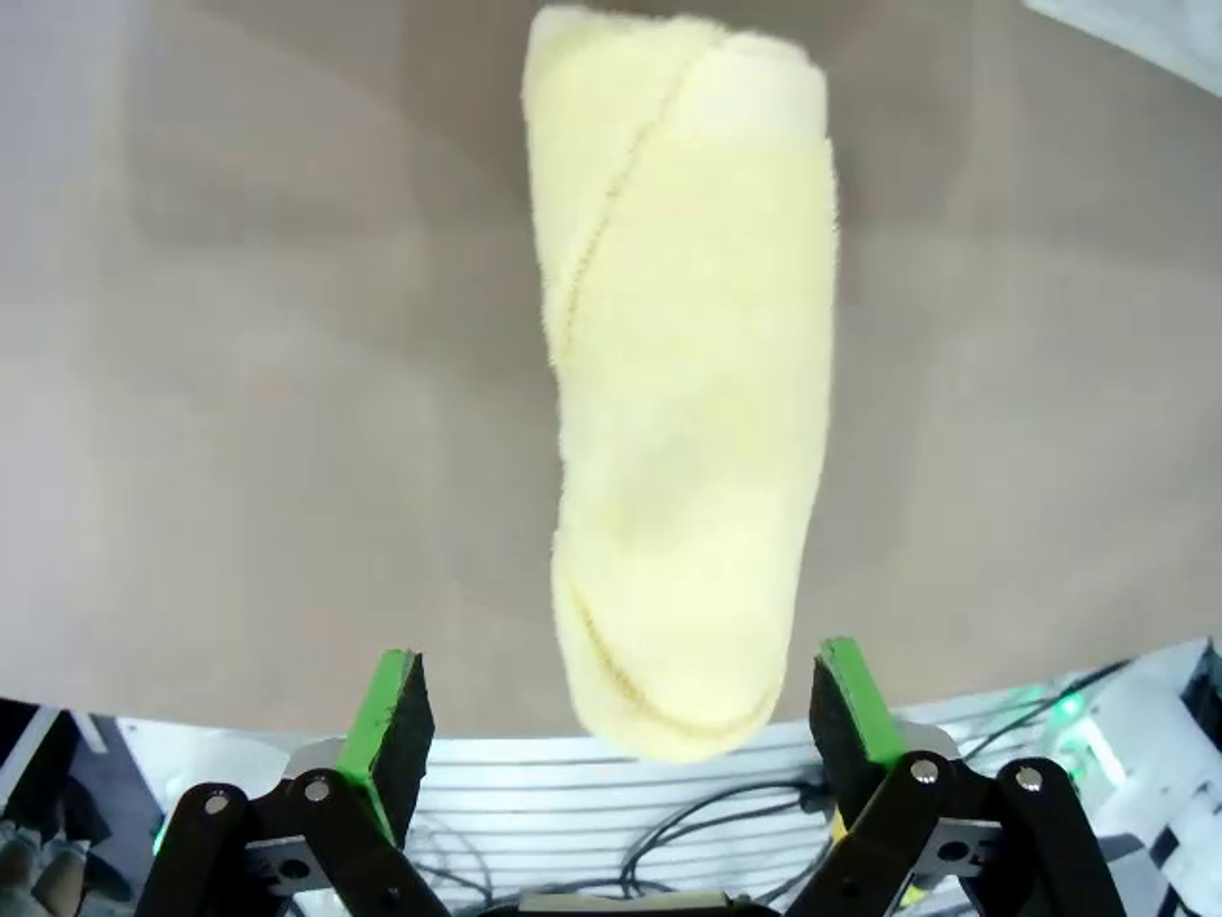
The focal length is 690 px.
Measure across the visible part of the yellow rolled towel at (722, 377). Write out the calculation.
Real size ≈ 7.2 cm
Edges: (558, 387), (831, 371)
Apparent size = sqrt((831 - 558)^2 + (387 - 371)^2) = 273 px
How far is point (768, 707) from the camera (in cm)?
21.3
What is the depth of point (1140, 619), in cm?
31.1
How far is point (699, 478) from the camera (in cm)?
17.3
